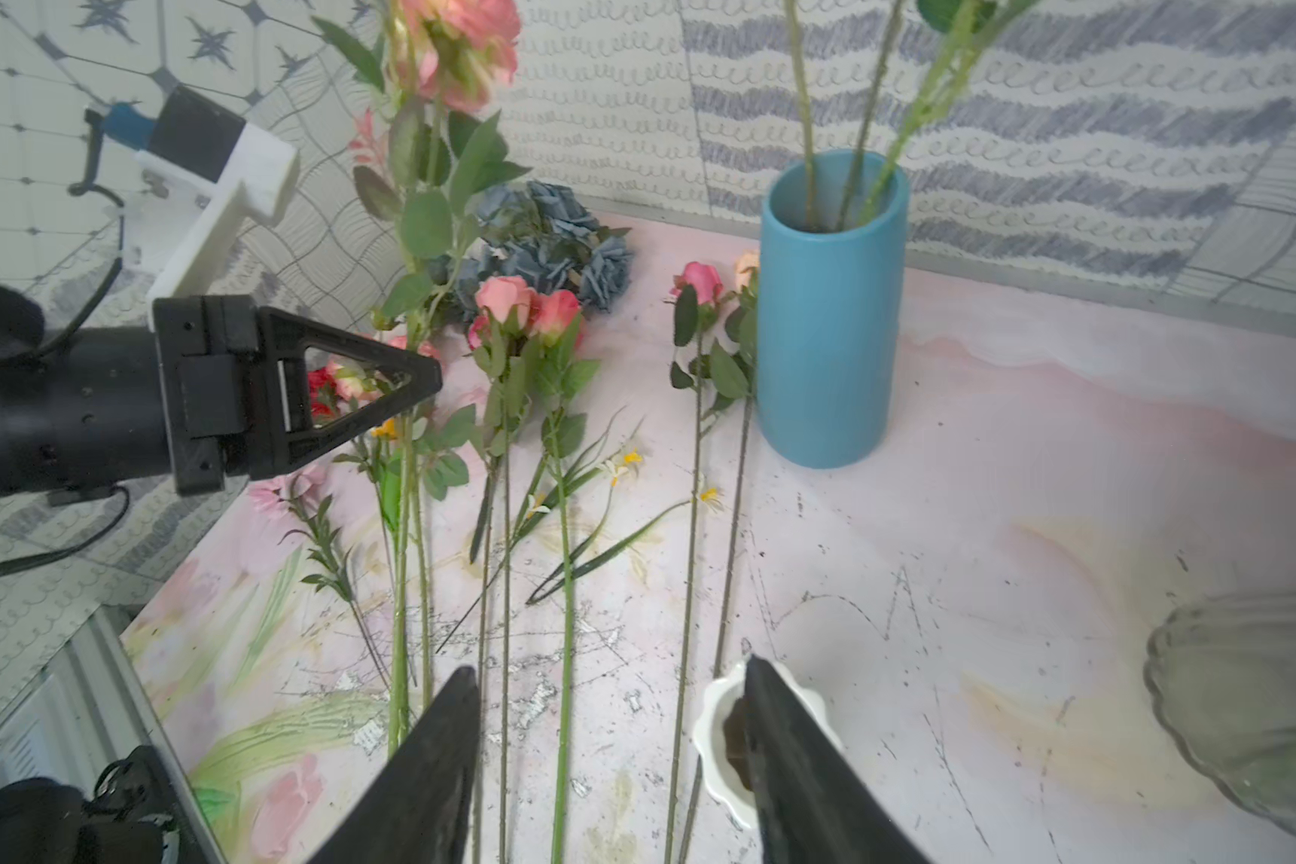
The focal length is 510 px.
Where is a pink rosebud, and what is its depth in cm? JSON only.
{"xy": [502, 297], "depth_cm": 50.7}
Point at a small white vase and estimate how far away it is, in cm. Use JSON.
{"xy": [708, 737], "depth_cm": 19.2}
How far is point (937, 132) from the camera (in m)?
0.420
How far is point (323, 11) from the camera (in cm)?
58.8
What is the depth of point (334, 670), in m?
0.454
